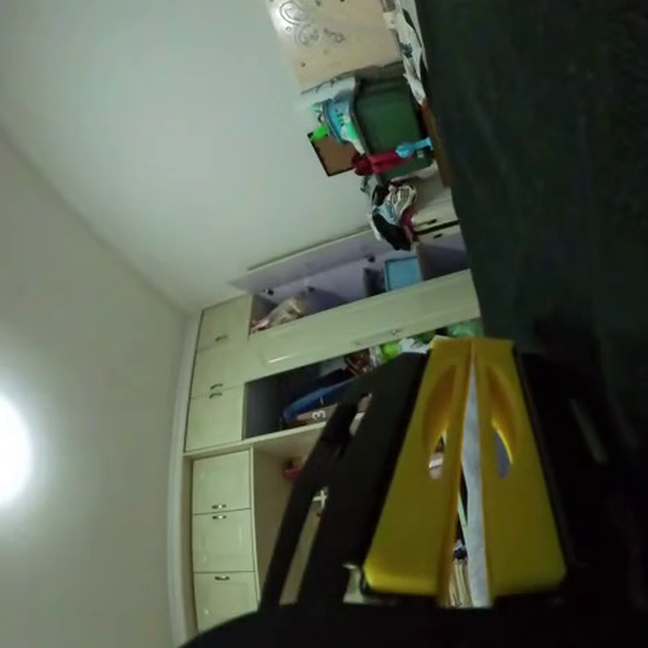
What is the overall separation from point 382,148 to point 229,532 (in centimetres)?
288.7

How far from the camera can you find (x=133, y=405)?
3.167 m

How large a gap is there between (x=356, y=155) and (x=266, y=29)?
0.949m

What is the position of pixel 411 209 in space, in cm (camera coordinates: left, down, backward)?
(-54.7, -76.0, -255.6)

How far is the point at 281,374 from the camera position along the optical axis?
10.718ft

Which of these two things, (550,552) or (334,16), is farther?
(334,16)

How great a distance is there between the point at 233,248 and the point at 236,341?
0.782m

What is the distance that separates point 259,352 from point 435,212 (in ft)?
5.898

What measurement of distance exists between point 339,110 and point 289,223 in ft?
3.569

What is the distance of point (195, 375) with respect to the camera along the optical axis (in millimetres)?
3594

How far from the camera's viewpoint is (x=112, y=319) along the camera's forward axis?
318.4cm

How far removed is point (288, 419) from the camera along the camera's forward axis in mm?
3147

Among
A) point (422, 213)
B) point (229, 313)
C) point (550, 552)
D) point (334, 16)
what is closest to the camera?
point (550, 552)

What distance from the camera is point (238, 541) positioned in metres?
2.844

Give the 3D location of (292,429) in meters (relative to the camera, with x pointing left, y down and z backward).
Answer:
(0.255, 0.768, -2.970)

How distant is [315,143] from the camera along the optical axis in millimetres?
2522

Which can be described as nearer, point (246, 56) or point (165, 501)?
point (246, 56)

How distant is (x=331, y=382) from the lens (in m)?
3.143

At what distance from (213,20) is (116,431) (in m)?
2.780

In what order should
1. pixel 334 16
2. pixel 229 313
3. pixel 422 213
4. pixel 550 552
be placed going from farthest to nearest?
pixel 229 313, pixel 422 213, pixel 334 16, pixel 550 552

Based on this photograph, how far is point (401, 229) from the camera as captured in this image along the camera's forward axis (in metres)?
2.645

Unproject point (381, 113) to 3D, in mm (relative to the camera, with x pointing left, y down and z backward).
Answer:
(-249, -1151, -2039)

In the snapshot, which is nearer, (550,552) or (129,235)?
(550,552)
